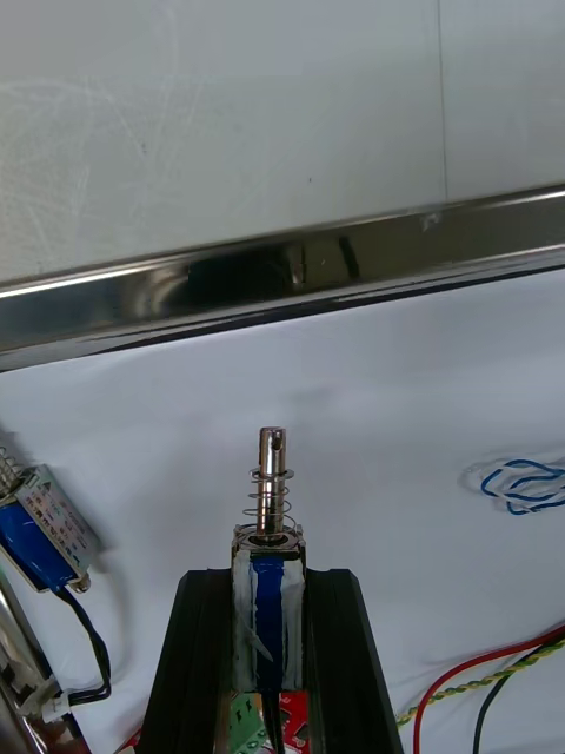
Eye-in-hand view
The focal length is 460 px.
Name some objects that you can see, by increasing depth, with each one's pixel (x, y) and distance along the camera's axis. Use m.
black wire: [99, 647]; 0.133 m
blue white wire: [525, 485]; 0.141 m
green printed part: [247, 732]; 0.149 m
red printed part: [293, 707]; 0.163 m
black wire: [496, 689]; 0.175 m

